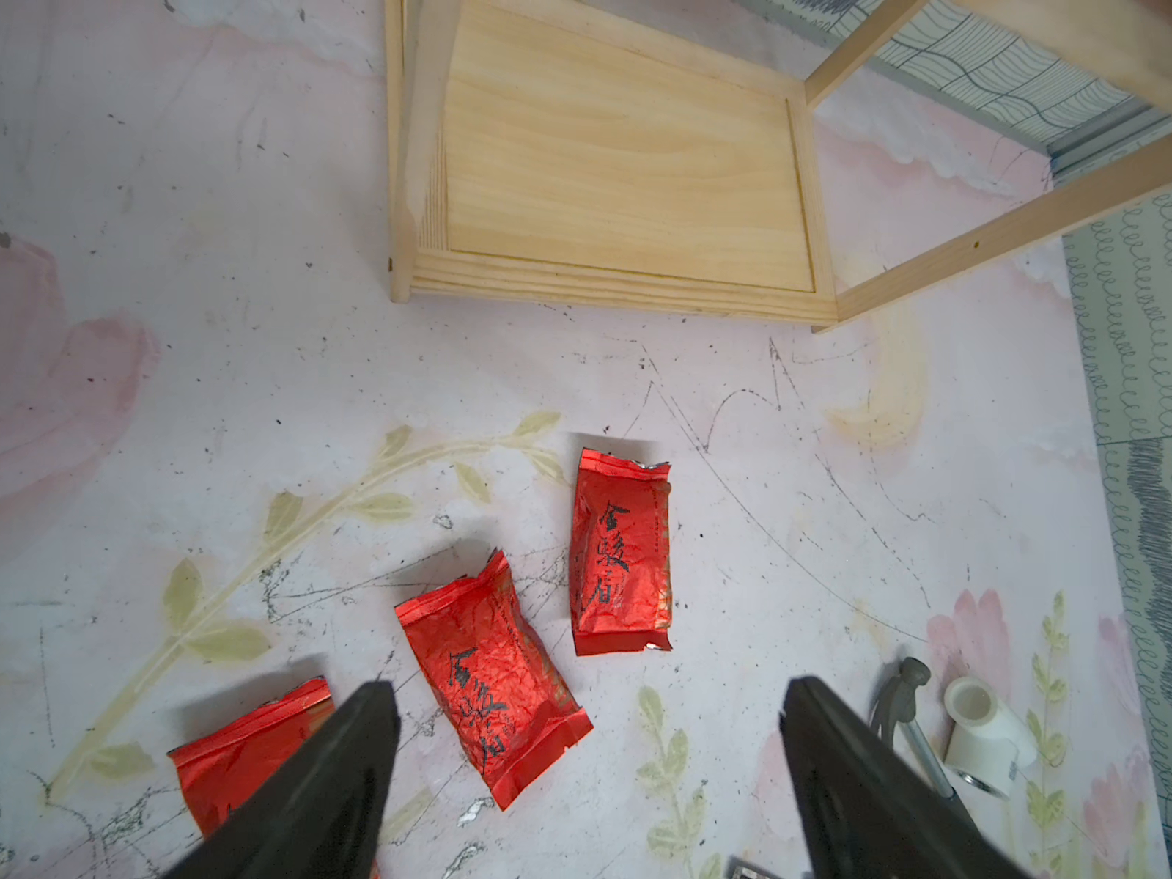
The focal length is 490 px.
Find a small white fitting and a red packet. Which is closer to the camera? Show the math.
Small white fitting: pixel (992, 749), depth ≈ 34.3 cm
Red packet: pixel (519, 719), depth ≈ 22.5 cm
Depths: 22.5 < 34.3
Closer: red packet
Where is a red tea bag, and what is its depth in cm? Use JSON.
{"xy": [226, 765], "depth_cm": 19.3}
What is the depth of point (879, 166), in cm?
44.2
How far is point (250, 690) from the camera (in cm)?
21.0
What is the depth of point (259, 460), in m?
0.223
